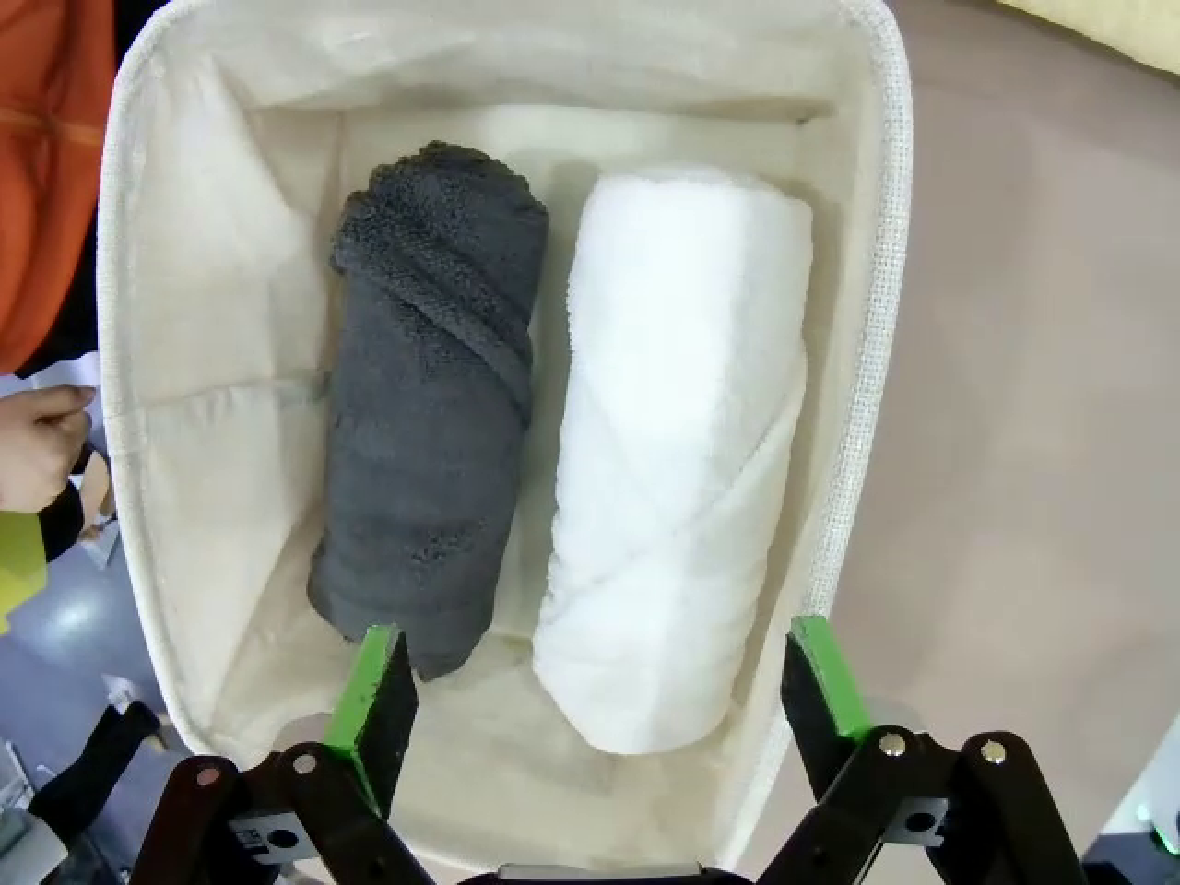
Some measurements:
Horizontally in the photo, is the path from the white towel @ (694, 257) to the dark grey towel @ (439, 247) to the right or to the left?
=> left
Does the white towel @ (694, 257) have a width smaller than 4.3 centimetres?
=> no
